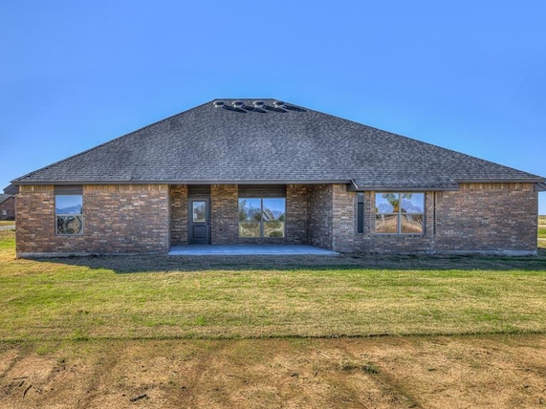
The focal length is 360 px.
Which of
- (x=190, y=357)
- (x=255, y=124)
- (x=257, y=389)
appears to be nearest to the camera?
(x=257, y=389)

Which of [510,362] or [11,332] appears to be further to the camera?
[11,332]

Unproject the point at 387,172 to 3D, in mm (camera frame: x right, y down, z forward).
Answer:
(4581, -1288, 14398)

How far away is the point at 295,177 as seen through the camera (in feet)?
45.9

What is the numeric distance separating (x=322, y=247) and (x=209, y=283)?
6.91 m

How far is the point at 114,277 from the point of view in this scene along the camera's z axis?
976 cm

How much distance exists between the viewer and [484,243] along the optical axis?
14.1 meters

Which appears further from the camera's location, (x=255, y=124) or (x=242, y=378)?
(x=255, y=124)

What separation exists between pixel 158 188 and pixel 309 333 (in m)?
9.70

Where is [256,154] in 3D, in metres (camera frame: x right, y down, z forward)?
(-0.69, -2.15, 15.43)

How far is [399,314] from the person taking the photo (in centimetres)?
653

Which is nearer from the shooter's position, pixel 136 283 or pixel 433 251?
pixel 136 283

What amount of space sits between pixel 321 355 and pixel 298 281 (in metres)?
4.33

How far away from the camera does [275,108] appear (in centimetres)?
1934

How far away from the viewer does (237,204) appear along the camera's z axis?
16212 mm

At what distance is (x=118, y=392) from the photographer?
4.02 m

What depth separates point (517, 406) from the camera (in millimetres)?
3713

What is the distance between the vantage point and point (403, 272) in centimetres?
1035

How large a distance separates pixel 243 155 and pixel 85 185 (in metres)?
6.14

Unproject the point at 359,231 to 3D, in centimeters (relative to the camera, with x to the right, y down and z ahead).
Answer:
(333, 104, 1402)

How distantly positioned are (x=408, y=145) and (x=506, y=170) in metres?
4.03

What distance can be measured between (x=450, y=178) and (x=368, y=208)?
3426 millimetres

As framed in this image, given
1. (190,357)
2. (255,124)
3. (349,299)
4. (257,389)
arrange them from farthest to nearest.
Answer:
(255,124)
(349,299)
(190,357)
(257,389)
